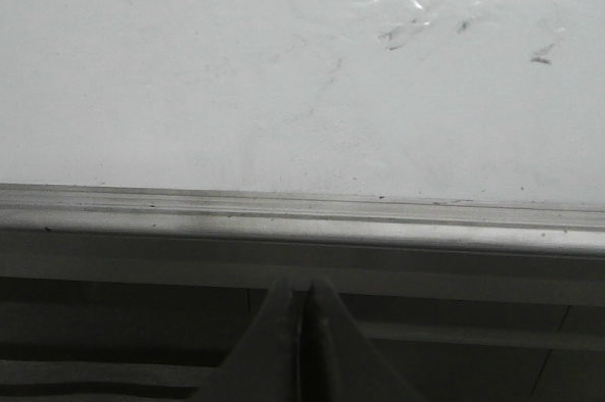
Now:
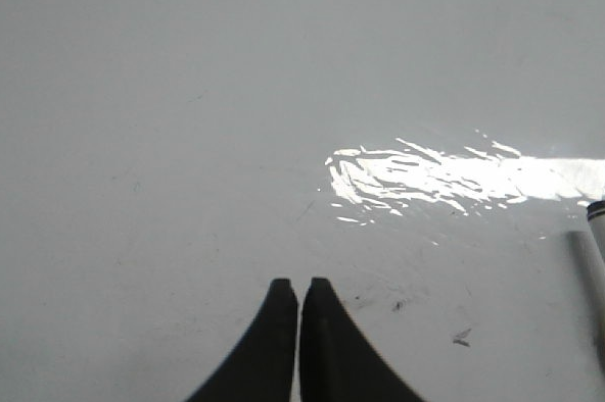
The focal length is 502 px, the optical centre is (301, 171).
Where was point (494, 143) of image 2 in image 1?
out of view
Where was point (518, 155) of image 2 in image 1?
out of view
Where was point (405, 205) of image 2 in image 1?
out of view
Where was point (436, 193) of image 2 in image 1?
out of view
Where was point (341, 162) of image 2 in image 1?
out of view
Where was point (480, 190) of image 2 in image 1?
out of view
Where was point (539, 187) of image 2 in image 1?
out of view
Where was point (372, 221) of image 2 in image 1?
out of view
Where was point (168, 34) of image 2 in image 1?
out of view
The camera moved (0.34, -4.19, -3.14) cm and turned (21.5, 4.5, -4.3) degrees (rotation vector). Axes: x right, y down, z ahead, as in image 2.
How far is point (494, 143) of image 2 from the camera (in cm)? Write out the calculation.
Match in image 1: out of view, so can't triangulate
Depth: about 30.7 cm
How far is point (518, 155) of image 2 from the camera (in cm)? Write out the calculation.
Match in image 1: out of view, so can't triangulate
Depth: about 30.3 cm
